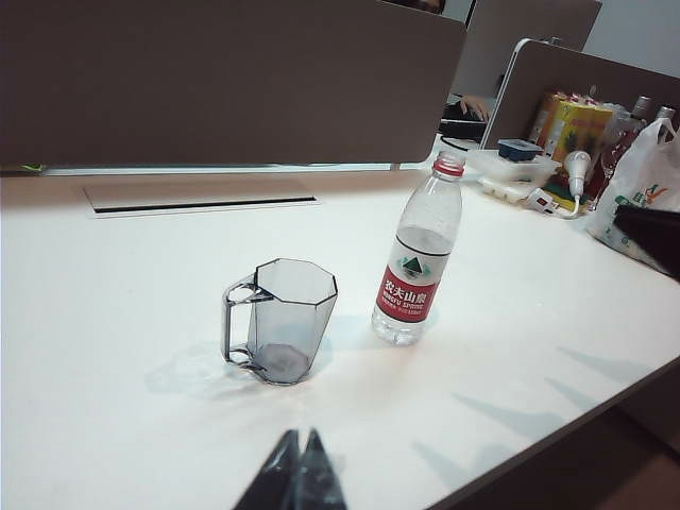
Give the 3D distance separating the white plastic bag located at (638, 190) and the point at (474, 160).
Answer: 37 cm.
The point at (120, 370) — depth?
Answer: 45 cm.
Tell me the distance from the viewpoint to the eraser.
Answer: Not visible.
